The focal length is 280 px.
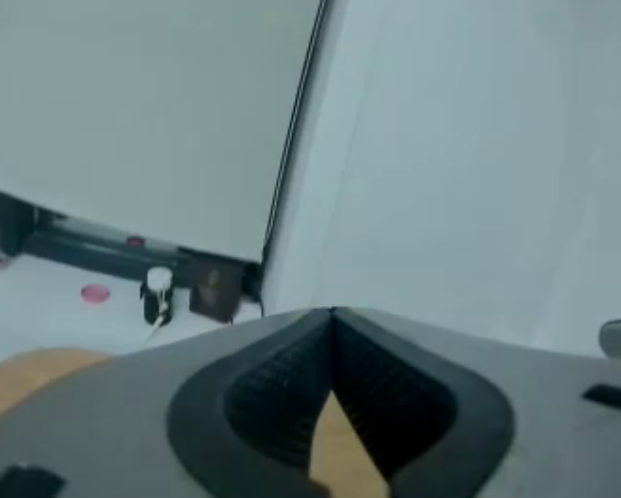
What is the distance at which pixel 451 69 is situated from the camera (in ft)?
2.039

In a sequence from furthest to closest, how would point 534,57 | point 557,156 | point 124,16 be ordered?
point 557,156 > point 534,57 > point 124,16

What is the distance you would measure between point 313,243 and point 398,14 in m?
0.636

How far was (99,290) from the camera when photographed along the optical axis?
2.815 ft

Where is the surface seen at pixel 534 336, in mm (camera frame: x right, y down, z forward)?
(930, 428, 1058)

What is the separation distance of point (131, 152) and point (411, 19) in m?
0.850

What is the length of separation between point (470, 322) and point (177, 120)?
1.212 meters

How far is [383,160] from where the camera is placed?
690mm

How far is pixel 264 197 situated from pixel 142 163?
1.176 ft

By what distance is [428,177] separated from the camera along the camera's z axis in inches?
29.13

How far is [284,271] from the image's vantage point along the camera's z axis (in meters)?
0.760

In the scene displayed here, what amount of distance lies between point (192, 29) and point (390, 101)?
1.888 ft

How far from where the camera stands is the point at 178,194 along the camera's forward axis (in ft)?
2.511

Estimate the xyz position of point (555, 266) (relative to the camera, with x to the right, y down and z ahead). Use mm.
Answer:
(1012, 134, 1000)

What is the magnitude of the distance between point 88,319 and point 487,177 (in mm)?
1276

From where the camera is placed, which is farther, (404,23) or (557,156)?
(557,156)

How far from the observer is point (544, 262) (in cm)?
101.3

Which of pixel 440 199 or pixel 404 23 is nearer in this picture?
pixel 404 23

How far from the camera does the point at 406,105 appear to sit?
0.641 meters

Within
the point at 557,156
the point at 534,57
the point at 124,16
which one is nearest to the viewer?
the point at 124,16

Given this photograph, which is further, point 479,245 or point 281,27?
point 479,245

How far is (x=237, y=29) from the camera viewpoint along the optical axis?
60.2 centimetres

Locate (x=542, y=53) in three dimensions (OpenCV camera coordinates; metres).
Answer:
(0.820, -0.623, 0.656)
